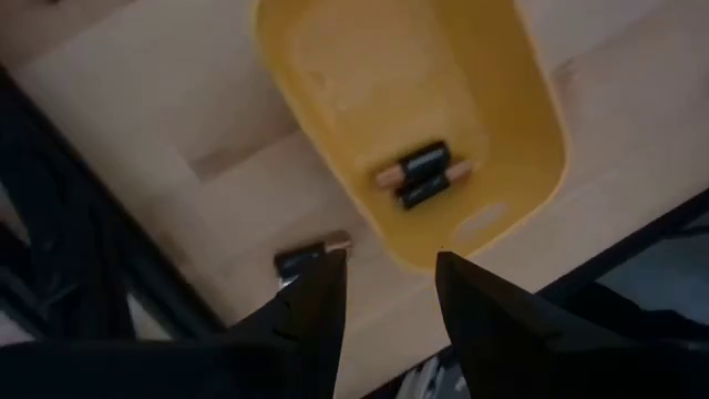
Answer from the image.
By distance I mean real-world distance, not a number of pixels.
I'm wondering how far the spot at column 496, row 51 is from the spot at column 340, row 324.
Approximately 0.169 m.
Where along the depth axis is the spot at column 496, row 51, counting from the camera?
Looks like 0.191 m.
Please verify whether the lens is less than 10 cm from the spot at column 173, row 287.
Nope.
